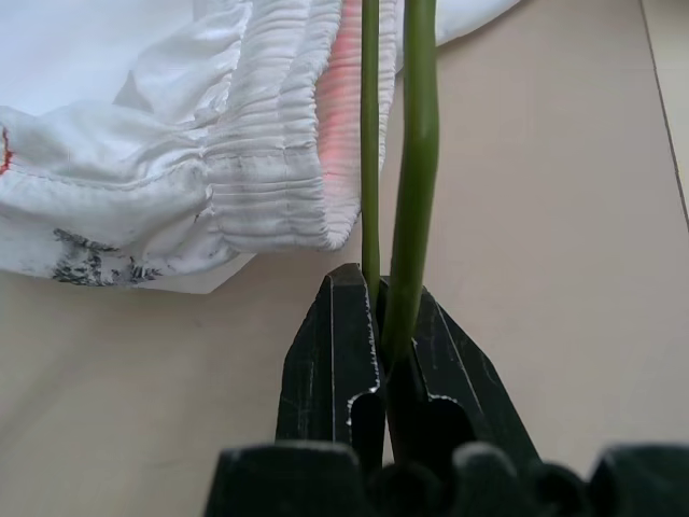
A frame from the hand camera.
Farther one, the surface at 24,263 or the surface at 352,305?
the surface at 24,263
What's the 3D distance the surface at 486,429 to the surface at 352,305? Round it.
about 0.03m
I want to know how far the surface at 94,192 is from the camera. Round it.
about 0.11m
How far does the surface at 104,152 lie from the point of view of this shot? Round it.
about 0.11m
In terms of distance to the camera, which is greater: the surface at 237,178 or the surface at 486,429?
the surface at 237,178
